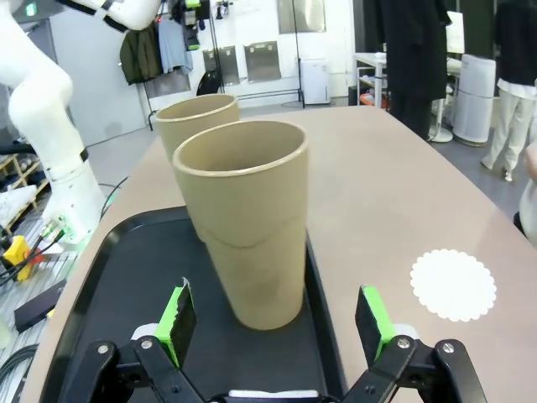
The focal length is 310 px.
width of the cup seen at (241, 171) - 7.2 cm.
